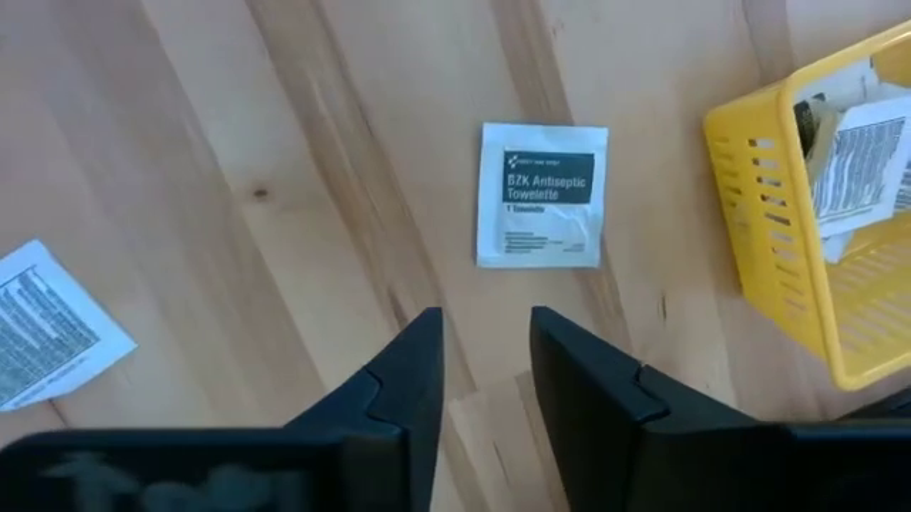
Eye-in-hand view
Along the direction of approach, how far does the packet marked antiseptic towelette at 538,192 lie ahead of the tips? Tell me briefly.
I'd say 86 mm.

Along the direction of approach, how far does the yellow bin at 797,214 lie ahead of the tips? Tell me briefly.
I'd say 48 mm.

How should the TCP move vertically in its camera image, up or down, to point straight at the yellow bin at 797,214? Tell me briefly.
Should be up.

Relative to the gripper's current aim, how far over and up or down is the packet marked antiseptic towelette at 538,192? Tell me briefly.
Shift it 23 mm right and 13 mm up.

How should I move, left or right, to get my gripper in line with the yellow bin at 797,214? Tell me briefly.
For the yellow bin at 797,214, it's right.

